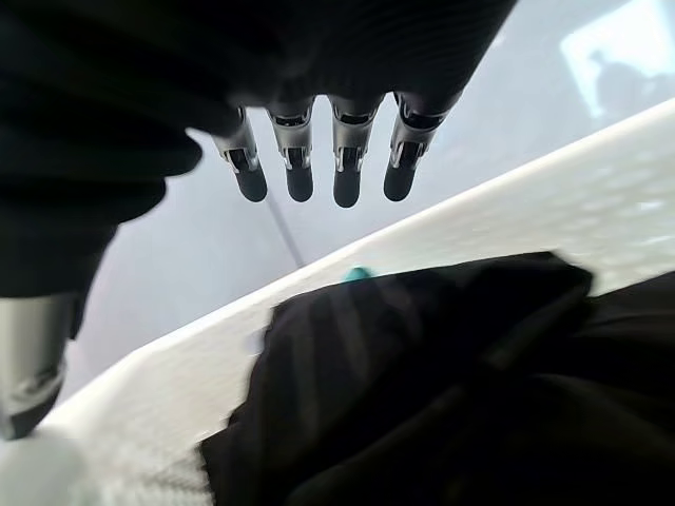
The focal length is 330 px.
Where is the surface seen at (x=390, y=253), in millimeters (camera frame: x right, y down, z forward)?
(54, -11, 255)

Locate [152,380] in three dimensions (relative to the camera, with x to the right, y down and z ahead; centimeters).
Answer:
(-14.2, 9.5, 28.2)

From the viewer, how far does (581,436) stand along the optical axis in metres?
0.085

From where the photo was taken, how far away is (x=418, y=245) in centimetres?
24.5

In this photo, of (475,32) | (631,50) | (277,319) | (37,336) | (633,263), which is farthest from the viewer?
(631,50)

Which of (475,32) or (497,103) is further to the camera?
(497,103)

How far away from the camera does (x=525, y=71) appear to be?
433 millimetres

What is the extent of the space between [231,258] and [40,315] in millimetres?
652

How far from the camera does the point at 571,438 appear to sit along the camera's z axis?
0.281 feet

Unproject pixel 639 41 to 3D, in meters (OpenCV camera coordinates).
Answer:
(0.371, -0.263, 0.374)

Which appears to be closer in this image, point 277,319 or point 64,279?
point 64,279

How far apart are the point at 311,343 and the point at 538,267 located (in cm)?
8.4

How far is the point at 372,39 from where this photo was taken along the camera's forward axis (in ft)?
0.202

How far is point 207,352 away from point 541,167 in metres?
0.293

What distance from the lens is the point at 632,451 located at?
7.8 cm

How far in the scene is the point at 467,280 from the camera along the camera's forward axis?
12.1cm

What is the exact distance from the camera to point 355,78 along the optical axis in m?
0.071

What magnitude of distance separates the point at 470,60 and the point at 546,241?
0.170m

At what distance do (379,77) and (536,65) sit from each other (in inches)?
19.48

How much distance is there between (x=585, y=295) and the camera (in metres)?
0.111

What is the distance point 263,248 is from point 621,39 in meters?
0.606

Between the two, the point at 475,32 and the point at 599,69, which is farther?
the point at 599,69

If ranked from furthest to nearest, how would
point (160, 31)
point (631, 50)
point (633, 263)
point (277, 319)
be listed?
1. point (631, 50)
2. point (633, 263)
3. point (277, 319)
4. point (160, 31)
